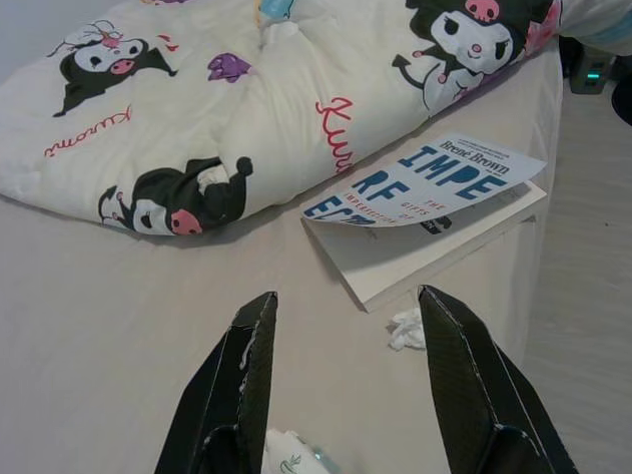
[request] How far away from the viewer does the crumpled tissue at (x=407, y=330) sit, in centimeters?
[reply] Close to 33.6 centimeters.
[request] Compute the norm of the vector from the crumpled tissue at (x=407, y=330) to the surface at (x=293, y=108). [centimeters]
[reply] They're about 24.6 centimeters apart.
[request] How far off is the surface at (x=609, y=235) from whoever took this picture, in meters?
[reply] I'd estimate 0.895 meters.
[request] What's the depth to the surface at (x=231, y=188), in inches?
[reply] Maybe 16.3 inches.
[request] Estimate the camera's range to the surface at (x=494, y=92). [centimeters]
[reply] Depth: 50.5 centimeters.
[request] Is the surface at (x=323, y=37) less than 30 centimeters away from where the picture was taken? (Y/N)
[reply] N
